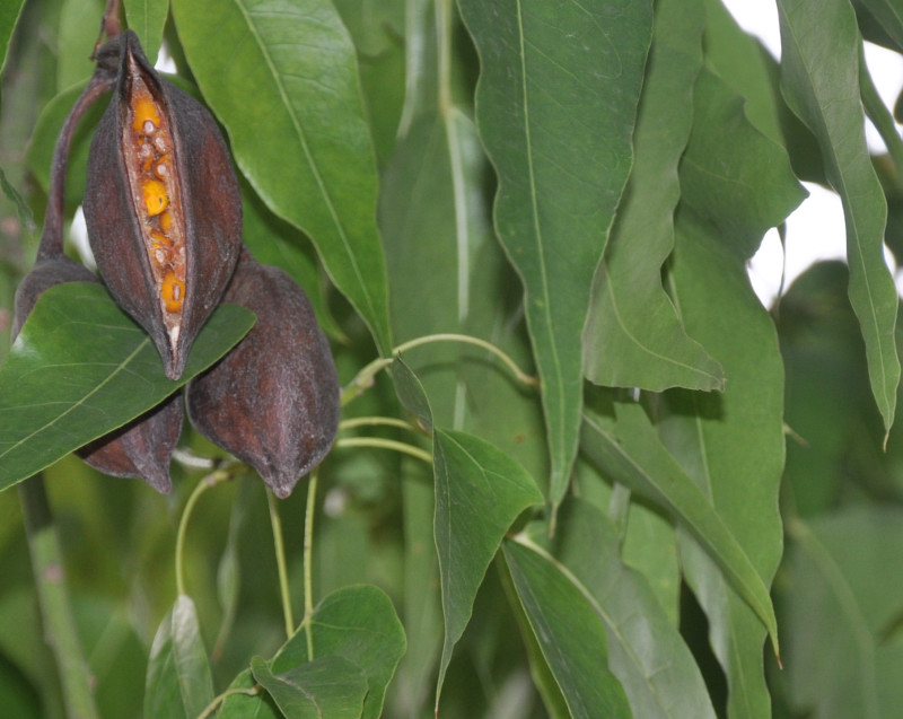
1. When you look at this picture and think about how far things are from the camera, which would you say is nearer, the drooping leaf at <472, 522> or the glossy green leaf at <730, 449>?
the drooping leaf
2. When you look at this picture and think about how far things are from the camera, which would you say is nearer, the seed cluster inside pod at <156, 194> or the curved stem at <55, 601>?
the seed cluster inside pod
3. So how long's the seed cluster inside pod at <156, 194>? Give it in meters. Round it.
0.05 meters
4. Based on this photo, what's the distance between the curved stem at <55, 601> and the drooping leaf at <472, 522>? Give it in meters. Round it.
0.12 meters
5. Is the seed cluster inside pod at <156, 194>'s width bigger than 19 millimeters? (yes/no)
no
